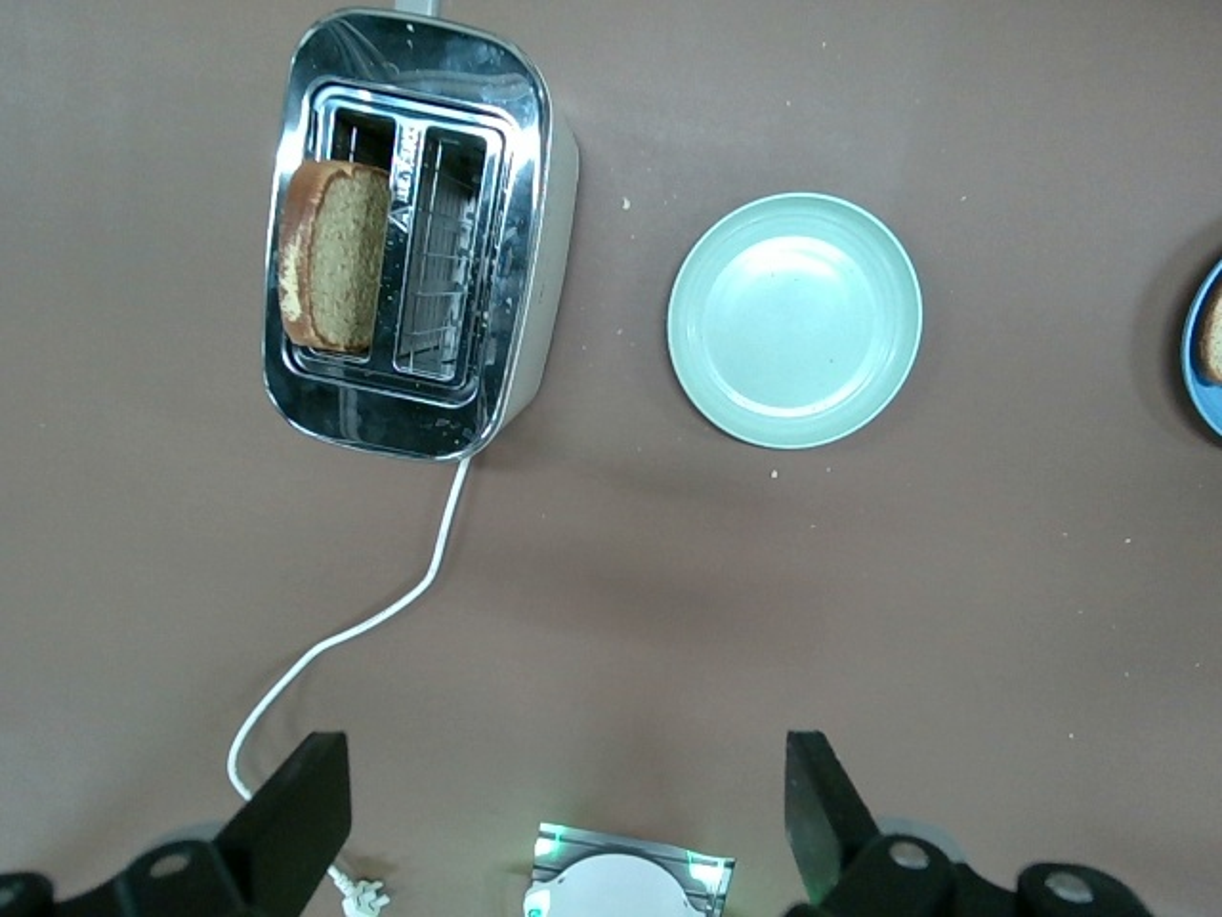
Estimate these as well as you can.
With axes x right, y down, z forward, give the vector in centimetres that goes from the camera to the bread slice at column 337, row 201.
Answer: (-15.0, -14.2, 39.5)
